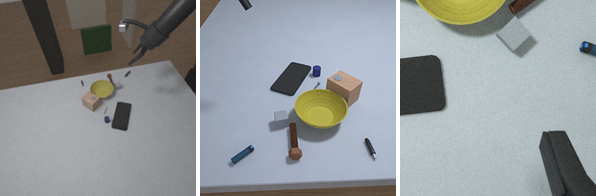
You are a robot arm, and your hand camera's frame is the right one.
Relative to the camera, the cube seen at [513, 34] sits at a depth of 344 mm.
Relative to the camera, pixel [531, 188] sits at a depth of 409 mm.
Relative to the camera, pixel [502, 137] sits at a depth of 393 mm.
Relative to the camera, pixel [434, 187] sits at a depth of 395 mm.
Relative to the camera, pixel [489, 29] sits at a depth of 370 mm.
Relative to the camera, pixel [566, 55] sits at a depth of 385 mm.
